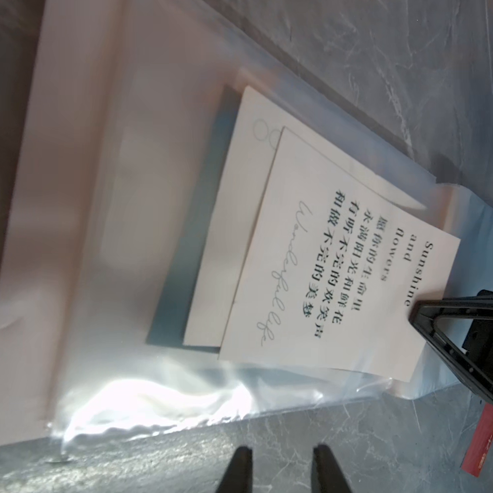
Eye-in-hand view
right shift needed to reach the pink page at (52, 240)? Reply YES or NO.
NO.
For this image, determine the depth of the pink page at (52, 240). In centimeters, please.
10.5 cm.
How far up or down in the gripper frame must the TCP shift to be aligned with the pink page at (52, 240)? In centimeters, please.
Up: 5.0 cm.
